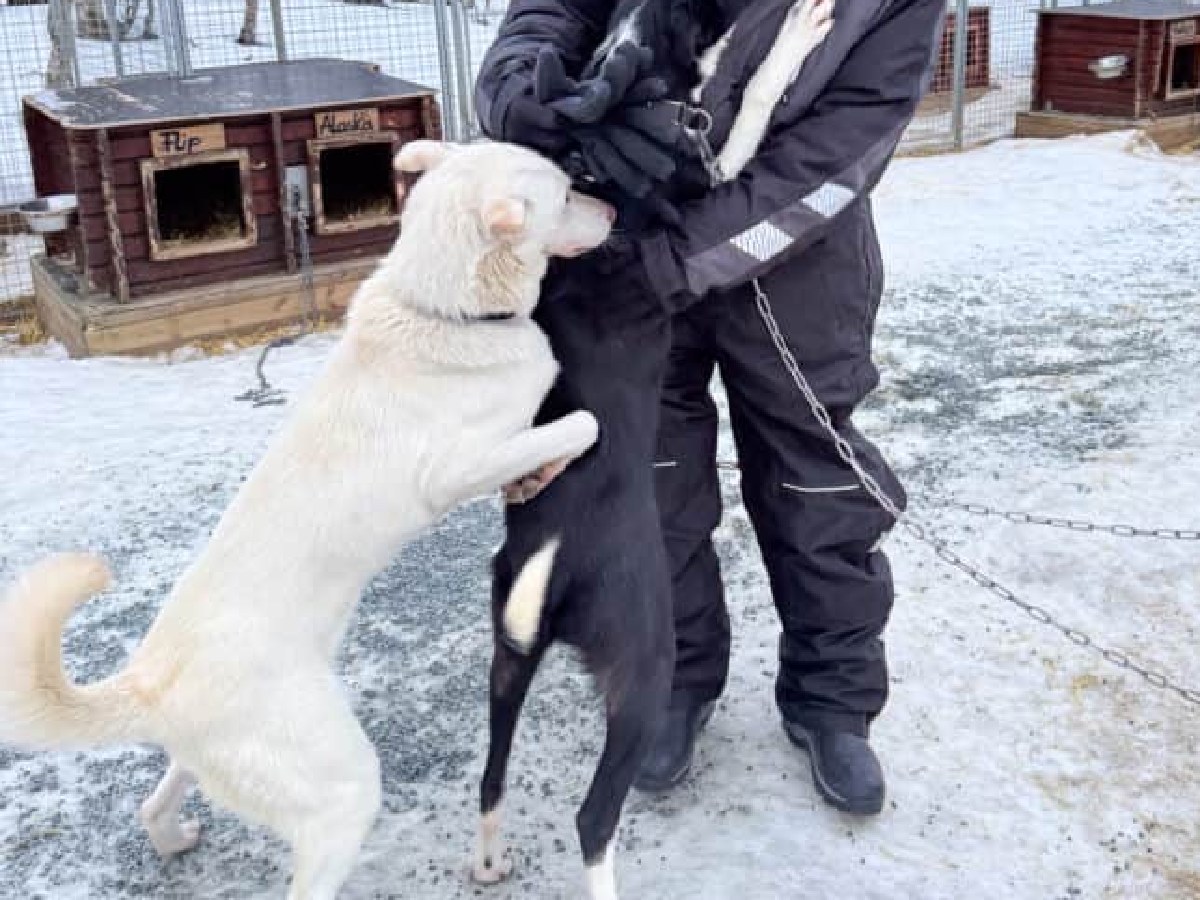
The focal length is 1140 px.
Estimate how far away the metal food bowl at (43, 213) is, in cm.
498.4
